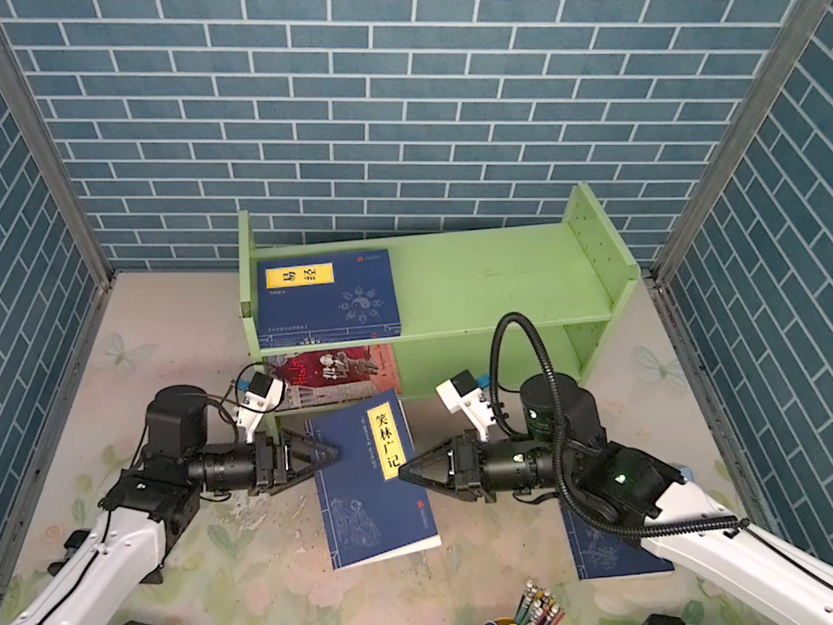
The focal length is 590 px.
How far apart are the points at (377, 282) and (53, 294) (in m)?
0.669
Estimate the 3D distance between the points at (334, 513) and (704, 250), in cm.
91.5
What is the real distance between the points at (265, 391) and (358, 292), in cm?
18.3
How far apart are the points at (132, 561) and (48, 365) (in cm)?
67.1
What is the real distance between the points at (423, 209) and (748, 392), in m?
0.662
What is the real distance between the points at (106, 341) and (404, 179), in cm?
65.3
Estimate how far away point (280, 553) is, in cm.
87.4
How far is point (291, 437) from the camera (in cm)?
69.0
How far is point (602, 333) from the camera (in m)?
0.834
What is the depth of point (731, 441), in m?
1.054
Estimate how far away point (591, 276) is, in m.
0.867
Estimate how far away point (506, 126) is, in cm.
102.6
